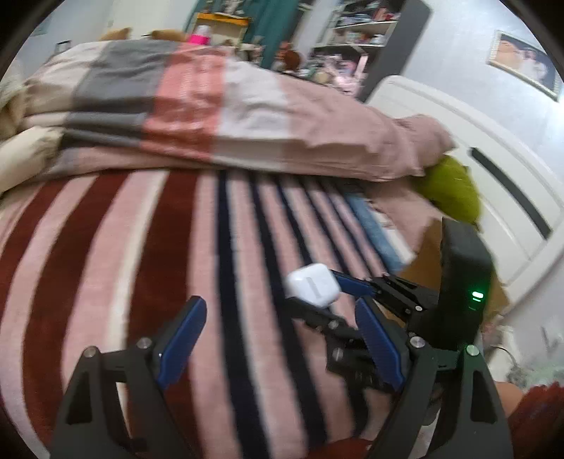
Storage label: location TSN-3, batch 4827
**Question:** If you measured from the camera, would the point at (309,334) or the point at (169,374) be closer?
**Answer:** The point at (169,374), I think.

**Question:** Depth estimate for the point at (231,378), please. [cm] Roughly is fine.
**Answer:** I'd estimate 18 centimetres.

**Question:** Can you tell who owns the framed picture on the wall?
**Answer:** No, I can't tell from the photo who owns the framed picture.

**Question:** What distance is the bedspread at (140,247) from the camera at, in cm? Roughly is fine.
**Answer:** I'd say 25 centimetres.

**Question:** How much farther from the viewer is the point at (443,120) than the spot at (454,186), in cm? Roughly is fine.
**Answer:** 17 centimetres behind.

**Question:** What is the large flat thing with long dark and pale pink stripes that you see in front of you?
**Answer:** It is a bed covered with a striped sheet.

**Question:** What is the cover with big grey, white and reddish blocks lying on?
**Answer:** The bed.

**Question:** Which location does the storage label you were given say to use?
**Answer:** The label gives the location as TSN-3.

